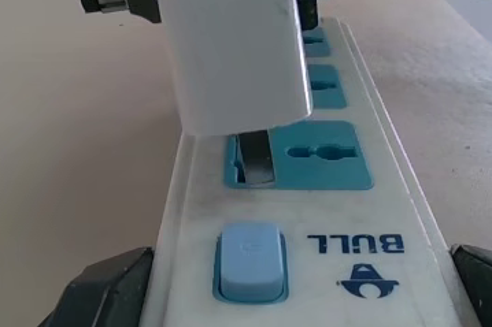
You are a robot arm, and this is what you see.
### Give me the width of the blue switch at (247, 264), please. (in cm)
1.2 centimetres

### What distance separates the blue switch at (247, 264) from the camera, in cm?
9.3 centimetres

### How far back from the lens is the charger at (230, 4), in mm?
85 millimetres

